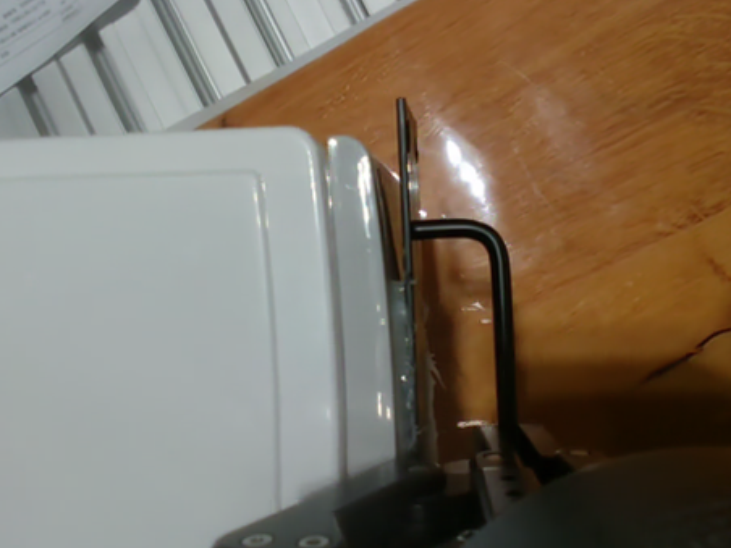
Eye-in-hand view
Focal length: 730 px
Looking at this photo, is point (636, 400) or the drawer near (361, 306) farther from where the picture was taken?
Answer:
point (636, 400)
Identify whichever of point (211, 265) and point (447, 173) lies farther from the camera.
Answer:
point (447, 173)
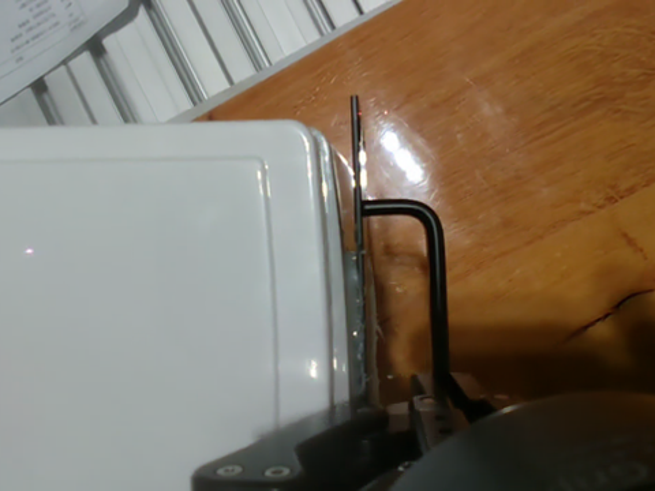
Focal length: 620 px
Looking at this photo, is the drawer near (97, 285) or point (581, 299) farther from where the picture was taken?
Answer:
point (581, 299)
Identify whichever of point (176, 77) and point (18, 378) lies farther from the camera.
Answer:
point (176, 77)
